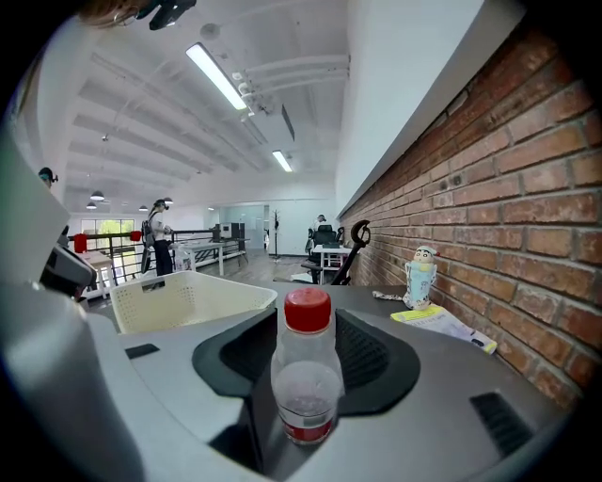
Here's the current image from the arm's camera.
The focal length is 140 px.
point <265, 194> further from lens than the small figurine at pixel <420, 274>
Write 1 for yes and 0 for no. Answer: 1
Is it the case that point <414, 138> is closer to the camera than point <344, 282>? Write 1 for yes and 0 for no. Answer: 1
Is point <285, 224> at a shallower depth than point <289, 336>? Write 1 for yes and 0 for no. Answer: 0
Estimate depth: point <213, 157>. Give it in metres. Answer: 3.91 m
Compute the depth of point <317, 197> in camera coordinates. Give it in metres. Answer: 4.94 m
